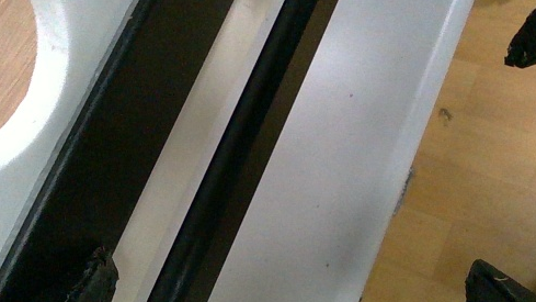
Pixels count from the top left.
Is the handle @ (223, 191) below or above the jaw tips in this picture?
above
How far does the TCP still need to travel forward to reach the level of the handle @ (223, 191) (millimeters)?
6
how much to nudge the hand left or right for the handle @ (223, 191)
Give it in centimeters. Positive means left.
1.3
